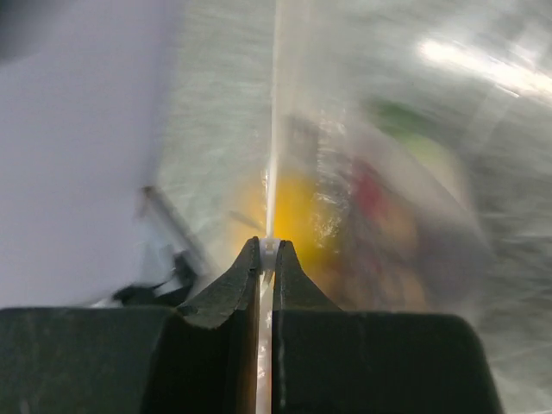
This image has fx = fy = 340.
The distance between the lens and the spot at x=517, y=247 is 22.3 cm.
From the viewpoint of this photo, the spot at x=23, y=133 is 54.0 cm away.
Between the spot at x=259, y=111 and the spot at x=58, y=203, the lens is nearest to the spot at x=259, y=111.
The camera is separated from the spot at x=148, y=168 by 65.2 cm.
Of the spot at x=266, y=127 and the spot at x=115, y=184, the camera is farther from the spot at x=115, y=184.
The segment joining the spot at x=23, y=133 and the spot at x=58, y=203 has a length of 15.1 cm.
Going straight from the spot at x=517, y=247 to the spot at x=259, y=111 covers 28.1 cm.
